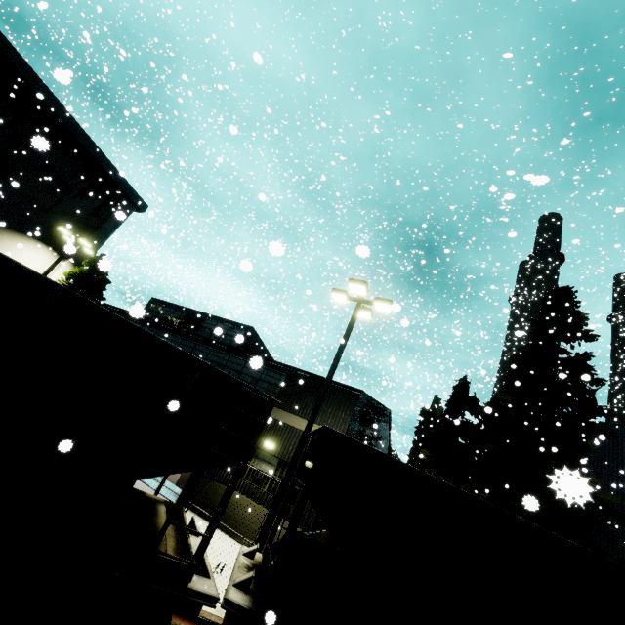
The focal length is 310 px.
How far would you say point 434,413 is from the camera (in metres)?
28.2

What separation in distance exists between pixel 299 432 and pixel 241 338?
10437 millimetres

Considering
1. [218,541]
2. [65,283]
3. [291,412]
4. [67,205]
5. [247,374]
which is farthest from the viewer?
[67,205]

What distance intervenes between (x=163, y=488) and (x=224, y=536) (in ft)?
14.4

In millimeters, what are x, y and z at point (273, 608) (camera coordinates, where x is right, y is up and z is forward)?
(-585, -4494, 4738)

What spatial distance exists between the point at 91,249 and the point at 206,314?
338 inches

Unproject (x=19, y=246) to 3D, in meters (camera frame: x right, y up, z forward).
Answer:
(-4.50, 1.01, 4.79)

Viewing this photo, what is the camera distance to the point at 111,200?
2342 centimetres

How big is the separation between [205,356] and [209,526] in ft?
48.1

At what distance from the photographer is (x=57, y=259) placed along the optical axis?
19.6 meters

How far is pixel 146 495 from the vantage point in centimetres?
670

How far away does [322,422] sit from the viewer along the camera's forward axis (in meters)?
14.7

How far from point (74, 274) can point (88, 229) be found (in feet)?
17.8

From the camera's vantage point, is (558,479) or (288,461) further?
(288,461)

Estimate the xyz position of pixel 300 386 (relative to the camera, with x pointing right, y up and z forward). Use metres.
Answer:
(-0.62, -3.76, 15.93)

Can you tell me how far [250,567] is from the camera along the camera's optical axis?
6.24 m

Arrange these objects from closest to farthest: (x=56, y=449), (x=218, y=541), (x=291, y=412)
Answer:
(x=56, y=449) < (x=218, y=541) < (x=291, y=412)

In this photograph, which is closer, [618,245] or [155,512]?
[155,512]

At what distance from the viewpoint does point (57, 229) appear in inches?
819

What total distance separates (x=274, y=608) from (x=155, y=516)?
267 cm

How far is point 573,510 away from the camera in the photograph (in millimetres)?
14750

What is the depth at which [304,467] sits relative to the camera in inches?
267

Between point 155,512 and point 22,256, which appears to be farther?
point 22,256
